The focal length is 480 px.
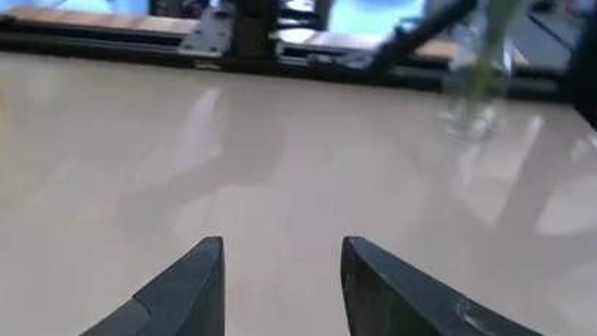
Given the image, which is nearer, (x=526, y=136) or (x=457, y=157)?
(x=457, y=157)

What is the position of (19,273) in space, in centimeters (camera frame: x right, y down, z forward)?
(-16.6, 6.3, 26.6)

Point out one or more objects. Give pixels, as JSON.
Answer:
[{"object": "clear vase", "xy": [472, 85]}]

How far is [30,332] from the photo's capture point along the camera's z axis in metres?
0.234

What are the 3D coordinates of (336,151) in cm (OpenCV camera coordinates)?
(3.1, -1.4, 42.4)

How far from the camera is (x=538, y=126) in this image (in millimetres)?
512

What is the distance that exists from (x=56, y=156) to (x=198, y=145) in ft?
0.383

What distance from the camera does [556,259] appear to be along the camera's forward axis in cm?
34.0

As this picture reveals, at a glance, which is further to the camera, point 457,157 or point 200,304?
point 457,157

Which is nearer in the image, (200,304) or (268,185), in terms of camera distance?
(200,304)

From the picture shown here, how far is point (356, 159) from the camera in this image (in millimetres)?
416

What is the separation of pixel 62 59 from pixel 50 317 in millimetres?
377

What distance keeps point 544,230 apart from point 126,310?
360mm

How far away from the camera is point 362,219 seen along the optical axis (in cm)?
34.9

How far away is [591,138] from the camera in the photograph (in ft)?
1.647

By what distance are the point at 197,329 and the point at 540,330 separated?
271mm

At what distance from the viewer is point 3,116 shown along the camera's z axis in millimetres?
410

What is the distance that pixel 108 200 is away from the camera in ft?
1.086
